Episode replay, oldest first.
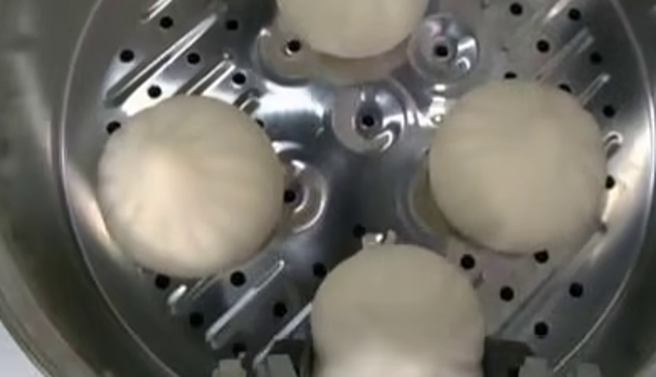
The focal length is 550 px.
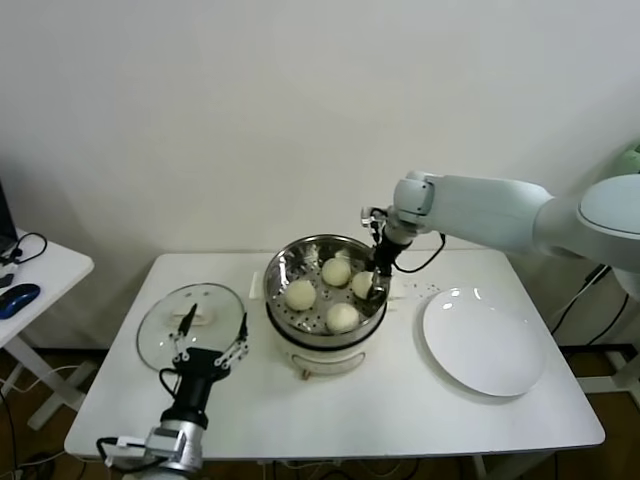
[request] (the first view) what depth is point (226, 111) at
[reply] about 23.1 cm
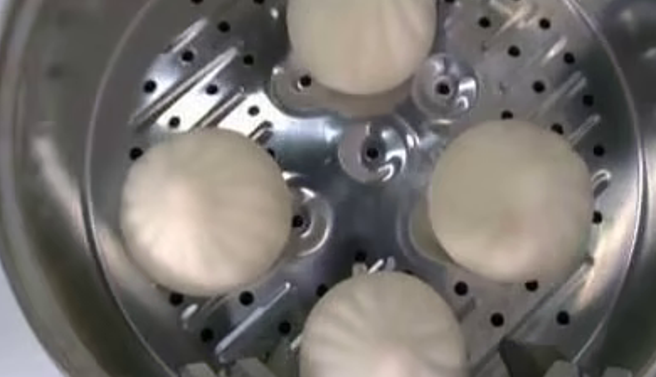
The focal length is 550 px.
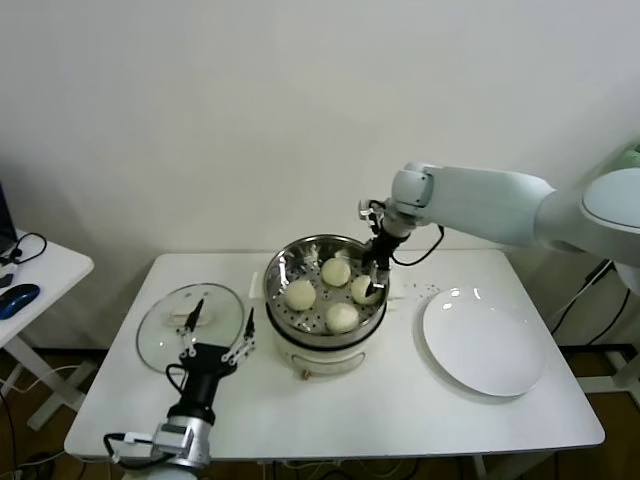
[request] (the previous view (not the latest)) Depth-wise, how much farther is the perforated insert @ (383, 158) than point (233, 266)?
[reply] about 4.8 cm
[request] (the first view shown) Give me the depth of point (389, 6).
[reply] about 24.7 cm
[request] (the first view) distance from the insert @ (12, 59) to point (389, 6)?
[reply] about 15.5 cm
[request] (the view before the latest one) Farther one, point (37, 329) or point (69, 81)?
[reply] point (69, 81)
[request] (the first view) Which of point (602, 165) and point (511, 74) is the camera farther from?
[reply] point (511, 74)
